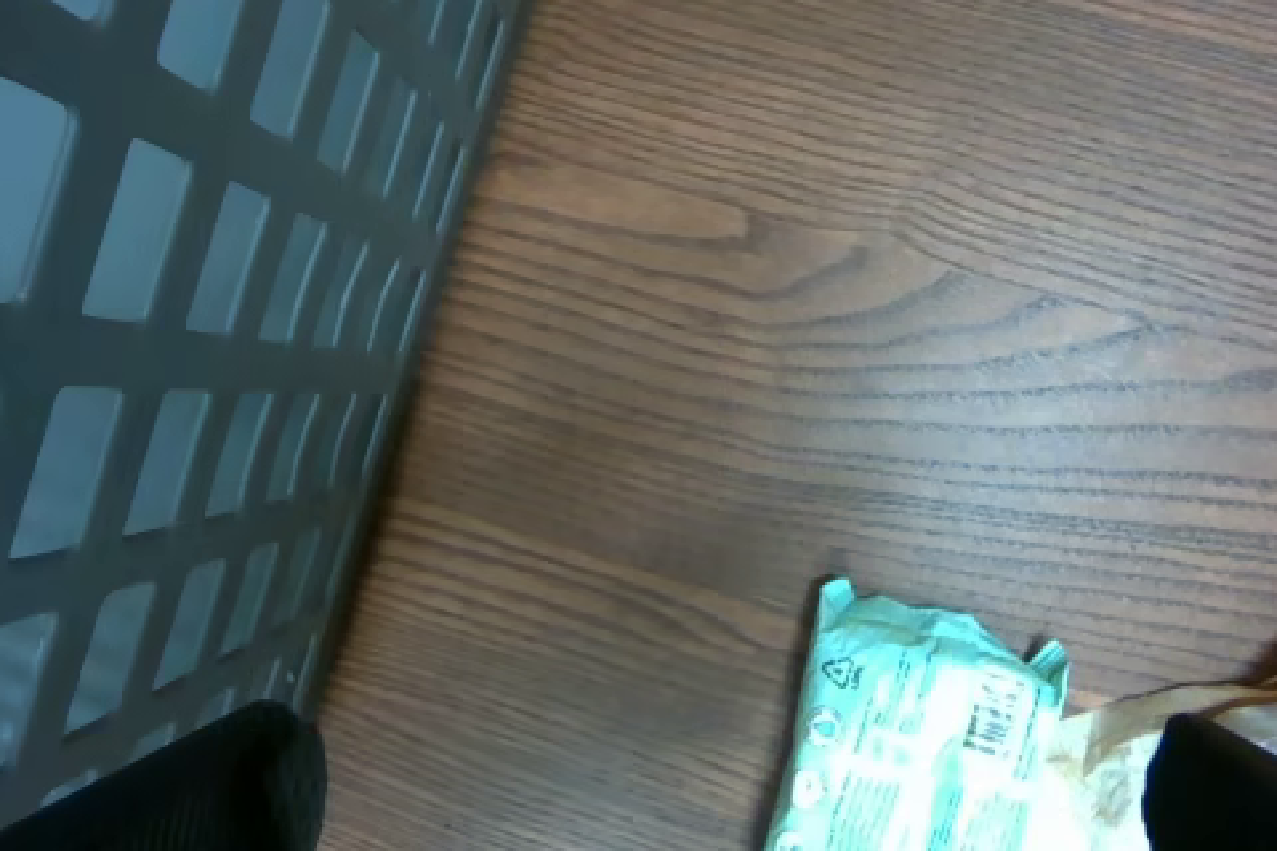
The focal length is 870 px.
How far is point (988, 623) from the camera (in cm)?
27.9
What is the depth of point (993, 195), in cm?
27.5
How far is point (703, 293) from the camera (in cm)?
28.2
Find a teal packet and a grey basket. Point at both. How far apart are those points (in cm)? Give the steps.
Teal packet: pixel (927, 714), depth ~ 25.7 cm
Grey basket: pixel (176, 144), depth ~ 13.0 cm
Gap in the image plane ~ 19.1 cm
Depth gap = 25.7 - 13.0 = 12.7 cm
Straight-line distance = sqrt(gap in the image plane**2 + depth gap**2) = sqrt(19.1**2 + 12.7**2) = 22.9 cm
